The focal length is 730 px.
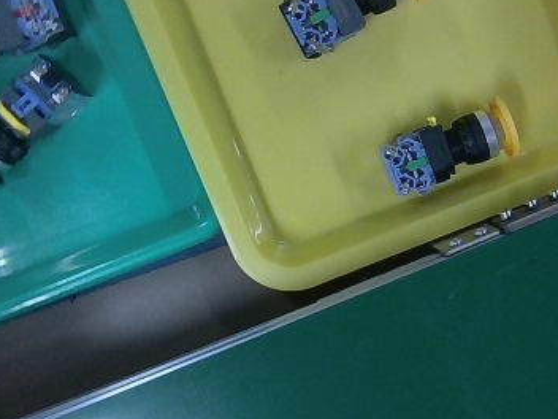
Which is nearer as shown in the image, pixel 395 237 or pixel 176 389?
pixel 176 389

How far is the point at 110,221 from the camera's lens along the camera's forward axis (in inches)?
17.97

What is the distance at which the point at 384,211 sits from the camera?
1.475 ft

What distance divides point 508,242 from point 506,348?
0.192 ft

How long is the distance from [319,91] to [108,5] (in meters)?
0.133

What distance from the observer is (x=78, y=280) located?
439 mm

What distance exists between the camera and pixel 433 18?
0.440 m

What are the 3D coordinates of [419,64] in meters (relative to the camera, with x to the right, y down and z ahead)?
(0.085, -0.088, 0.443)

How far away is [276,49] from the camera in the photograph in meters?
0.444

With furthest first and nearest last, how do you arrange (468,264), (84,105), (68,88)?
1. (84,105)
2. (68,88)
3. (468,264)

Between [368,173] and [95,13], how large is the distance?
0.614 feet

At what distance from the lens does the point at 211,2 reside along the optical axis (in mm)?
441

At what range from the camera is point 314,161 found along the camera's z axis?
1.477ft

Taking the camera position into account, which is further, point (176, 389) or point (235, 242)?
point (235, 242)

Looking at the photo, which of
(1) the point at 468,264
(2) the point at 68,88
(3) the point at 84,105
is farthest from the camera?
(3) the point at 84,105

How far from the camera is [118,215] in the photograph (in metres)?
0.456

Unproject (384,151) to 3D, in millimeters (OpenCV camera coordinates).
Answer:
(62, -34, 428)

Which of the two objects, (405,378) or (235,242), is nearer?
(405,378)

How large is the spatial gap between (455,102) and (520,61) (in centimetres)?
4.6

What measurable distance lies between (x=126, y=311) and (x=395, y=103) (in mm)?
211

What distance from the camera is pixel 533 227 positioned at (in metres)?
0.385

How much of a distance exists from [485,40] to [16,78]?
27.2 centimetres

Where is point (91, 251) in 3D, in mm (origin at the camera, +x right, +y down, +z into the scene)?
(-114, 26, 455)
